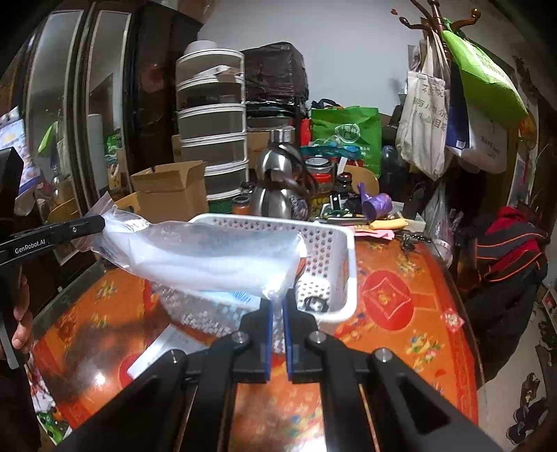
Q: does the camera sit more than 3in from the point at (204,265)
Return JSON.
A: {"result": true}
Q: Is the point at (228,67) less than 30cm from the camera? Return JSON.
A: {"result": false}
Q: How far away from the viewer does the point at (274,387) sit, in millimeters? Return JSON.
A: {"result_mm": 240}
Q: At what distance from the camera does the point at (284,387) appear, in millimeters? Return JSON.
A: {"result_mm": 240}
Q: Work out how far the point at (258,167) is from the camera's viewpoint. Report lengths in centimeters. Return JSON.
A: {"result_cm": 51.5}
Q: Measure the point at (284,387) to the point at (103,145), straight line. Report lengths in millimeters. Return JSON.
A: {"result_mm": 1647}
